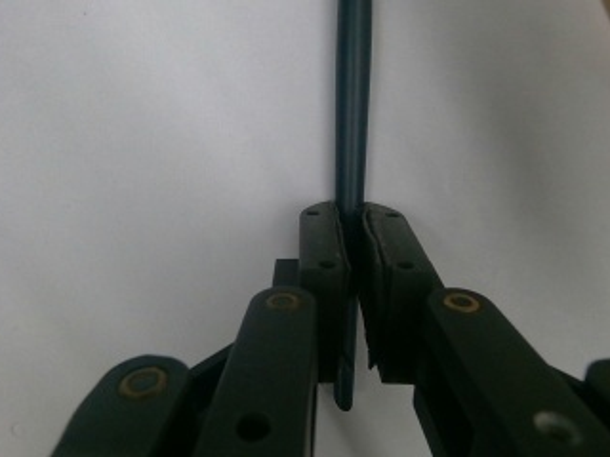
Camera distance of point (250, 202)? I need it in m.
0.105 metres

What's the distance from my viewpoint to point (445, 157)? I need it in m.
0.102 metres

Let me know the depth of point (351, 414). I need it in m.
0.113 metres

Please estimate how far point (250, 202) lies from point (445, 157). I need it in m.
0.050 metres

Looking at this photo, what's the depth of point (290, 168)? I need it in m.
0.103 metres

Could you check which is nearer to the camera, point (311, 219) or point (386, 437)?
Point (311, 219)

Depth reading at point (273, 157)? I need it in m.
0.103 metres

